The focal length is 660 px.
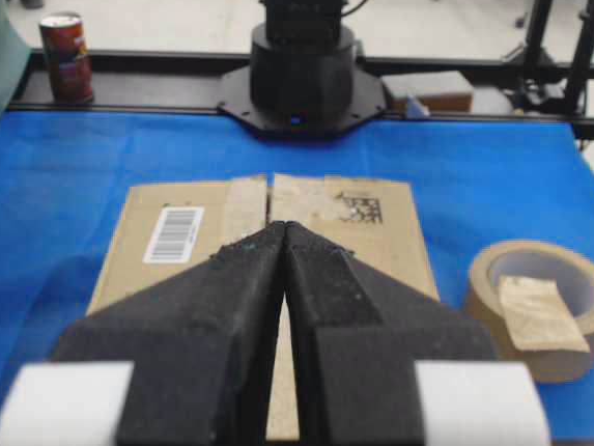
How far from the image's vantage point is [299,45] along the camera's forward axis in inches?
21.88

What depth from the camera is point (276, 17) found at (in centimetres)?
54.7

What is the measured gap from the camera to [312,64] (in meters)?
0.55

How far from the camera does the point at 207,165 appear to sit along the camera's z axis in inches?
20.24

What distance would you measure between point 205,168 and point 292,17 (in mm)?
150

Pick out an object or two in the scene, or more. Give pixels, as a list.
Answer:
- red can [68, 57]

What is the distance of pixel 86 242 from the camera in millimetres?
420

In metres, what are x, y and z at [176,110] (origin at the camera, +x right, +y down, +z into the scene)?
(-0.109, -0.102, 0.594)

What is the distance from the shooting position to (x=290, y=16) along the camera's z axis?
1.793 feet

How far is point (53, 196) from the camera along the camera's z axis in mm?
464

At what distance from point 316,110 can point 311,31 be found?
6.6 cm

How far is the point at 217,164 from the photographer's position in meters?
0.52

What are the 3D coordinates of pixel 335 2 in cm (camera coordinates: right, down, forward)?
(3.1, -18.1, 53.9)
